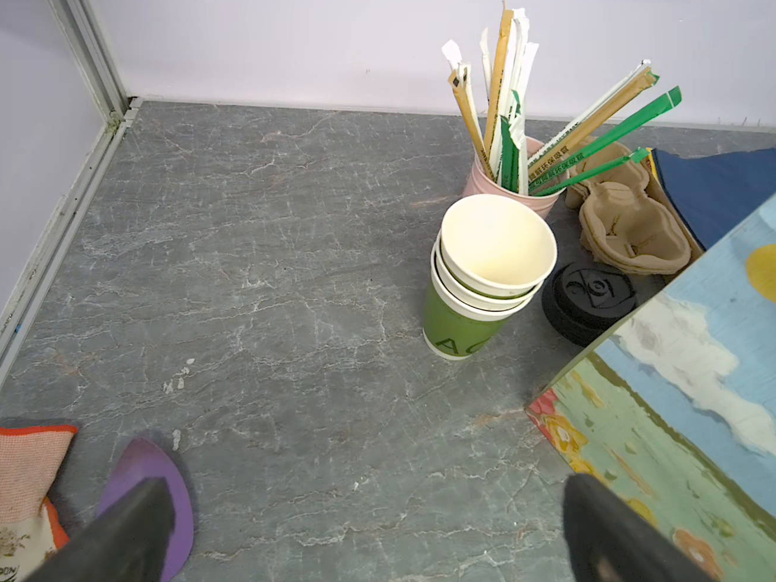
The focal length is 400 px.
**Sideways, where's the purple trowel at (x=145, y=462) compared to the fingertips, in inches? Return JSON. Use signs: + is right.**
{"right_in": -6.7}

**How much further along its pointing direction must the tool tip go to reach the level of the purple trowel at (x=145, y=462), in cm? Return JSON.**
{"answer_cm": 16.7}

